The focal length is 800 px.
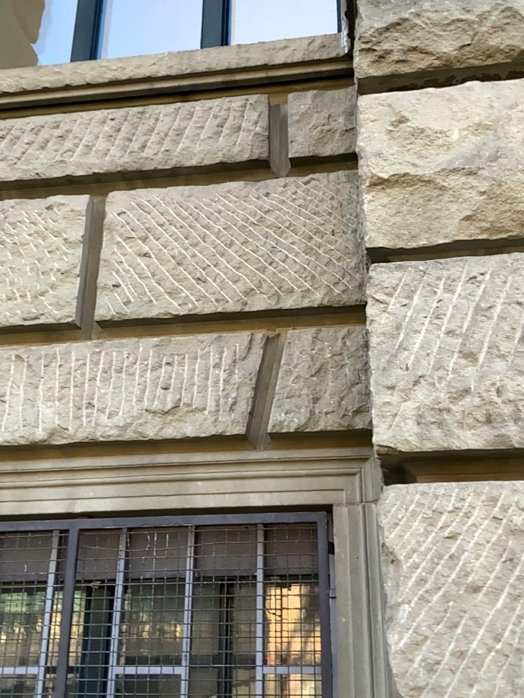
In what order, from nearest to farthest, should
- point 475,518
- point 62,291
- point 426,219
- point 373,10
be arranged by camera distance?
point 475,518, point 426,219, point 373,10, point 62,291

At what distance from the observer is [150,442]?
2.20 metres

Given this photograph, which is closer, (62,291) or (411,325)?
(411,325)

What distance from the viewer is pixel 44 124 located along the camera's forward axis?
262 cm

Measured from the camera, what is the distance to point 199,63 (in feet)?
8.56

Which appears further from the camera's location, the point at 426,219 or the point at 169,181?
the point at 169,181

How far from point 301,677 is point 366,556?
493mm

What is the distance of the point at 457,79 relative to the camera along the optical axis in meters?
2.07

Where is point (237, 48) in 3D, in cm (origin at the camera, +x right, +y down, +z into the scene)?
(-8, -100, 261)

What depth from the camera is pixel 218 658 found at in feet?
7.38

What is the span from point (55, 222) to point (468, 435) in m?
1.47

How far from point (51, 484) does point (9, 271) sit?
0.66m

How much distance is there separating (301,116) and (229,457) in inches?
42.5

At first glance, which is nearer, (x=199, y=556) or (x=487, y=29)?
(x=487, y=29)

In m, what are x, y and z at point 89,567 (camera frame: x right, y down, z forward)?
(-0.48, 0.60, 2.27)

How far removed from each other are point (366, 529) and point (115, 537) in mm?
710

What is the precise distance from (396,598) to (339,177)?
4.21ft

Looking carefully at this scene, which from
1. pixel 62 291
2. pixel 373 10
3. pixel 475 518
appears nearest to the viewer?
pixel 475 518

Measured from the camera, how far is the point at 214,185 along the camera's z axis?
244 cm

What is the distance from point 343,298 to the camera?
223 centimetres

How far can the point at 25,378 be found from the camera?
2.31m

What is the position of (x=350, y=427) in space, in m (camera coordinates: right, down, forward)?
(0.23, 0.20, 2.10)

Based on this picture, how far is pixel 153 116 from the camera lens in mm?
2559
